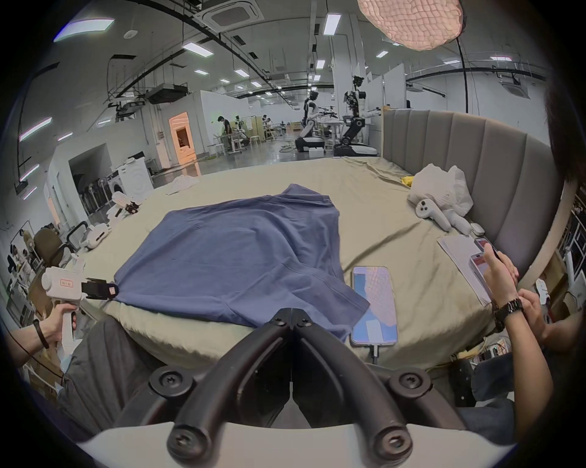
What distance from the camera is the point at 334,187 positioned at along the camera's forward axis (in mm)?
651

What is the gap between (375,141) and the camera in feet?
10.83

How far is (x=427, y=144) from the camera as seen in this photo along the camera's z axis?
0.55 m

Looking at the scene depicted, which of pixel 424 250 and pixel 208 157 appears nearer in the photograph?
pixel 424 250

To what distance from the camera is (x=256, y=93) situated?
5532mm

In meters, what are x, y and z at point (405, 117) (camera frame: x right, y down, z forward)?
(0.592, -0.615, 0.645)

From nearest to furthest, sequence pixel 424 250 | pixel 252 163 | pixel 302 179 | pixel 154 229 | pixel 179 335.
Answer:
pixel 179 335 → pixel 424 250 → pixel 154 229 → pixel 302 179 → pixel 252 163

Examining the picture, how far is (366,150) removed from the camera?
7.744 ft

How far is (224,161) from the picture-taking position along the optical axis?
451.8 centimetres

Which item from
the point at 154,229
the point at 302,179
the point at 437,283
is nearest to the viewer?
the point at 437,283

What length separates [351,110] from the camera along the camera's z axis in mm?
2175

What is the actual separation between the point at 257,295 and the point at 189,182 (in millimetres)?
1033

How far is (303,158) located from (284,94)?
463.1cm

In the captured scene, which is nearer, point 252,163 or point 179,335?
point 179,335

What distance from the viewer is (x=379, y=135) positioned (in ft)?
9.83

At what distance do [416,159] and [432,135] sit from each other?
167mm

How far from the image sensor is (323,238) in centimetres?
38.8

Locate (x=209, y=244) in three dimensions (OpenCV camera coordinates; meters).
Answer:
(-0.218, 0.026, 0.421)

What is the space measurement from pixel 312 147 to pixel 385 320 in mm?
3796

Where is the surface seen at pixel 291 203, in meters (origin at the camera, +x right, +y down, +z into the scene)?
(-0.004, -0.097, 0.546)

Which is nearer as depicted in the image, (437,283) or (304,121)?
(437,283)

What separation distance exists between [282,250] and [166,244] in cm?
36.6

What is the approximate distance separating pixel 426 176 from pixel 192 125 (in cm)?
796.5
